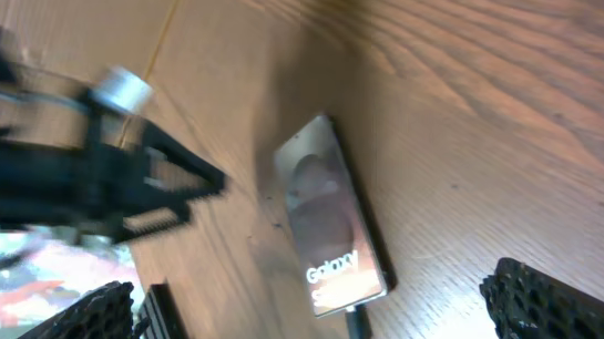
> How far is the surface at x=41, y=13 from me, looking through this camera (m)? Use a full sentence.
From the viewpoint of this photo, the surface at x=41, y=13 is 0.575 m away.
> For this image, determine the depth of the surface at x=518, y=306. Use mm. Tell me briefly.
The surface at x=518, y=306 is at a depth of 83 mm.
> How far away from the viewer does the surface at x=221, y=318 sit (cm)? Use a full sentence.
The surface at x=221, y=318 lies at roughly 39.9 cm from the camera.
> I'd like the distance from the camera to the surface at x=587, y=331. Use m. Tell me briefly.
The surface at x=587, y=331 sits 0.064 m from the camera.
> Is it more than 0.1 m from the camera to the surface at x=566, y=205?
yes
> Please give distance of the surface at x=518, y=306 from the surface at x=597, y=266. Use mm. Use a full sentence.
A straight line from the surface at x=518, y=306 to the surface at x=597, y=266 would be 141 mm long.
